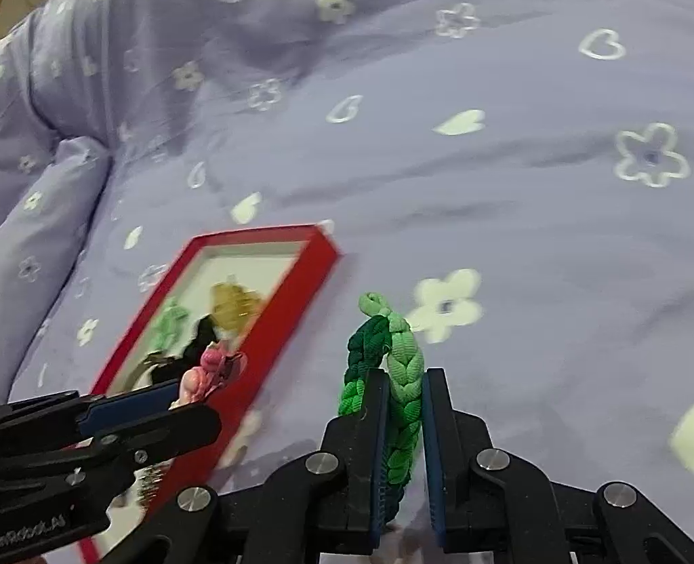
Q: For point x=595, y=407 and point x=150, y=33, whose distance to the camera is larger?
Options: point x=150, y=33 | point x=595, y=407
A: point x=150, y=33
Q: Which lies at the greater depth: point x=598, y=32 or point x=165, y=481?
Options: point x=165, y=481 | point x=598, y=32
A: point x=598, y=32
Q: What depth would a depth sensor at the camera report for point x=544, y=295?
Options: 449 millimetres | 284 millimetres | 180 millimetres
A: 180 millimetres
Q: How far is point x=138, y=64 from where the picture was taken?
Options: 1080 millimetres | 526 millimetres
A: 526 millimetres
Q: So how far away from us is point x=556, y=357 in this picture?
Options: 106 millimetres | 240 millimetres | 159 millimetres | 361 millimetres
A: 159 millimetres
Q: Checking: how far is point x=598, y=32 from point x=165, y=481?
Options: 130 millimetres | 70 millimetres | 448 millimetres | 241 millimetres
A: 448 millimetres
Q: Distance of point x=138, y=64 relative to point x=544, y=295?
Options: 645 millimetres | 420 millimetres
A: 645 millimetres
